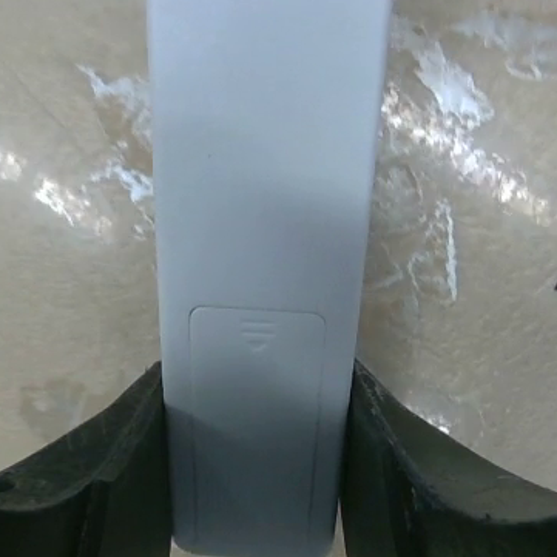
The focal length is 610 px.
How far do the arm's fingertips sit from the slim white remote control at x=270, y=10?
8.7 cm
